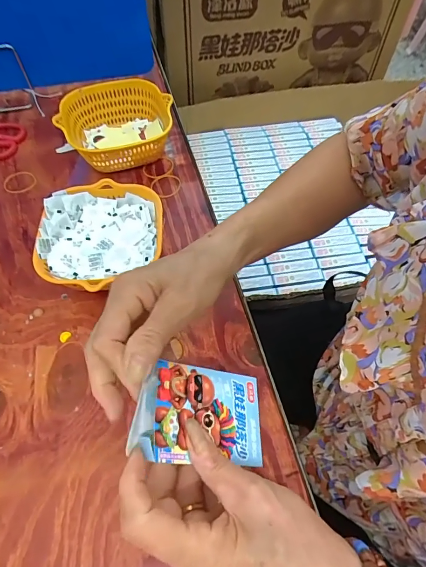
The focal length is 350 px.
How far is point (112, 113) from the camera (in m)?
0.489
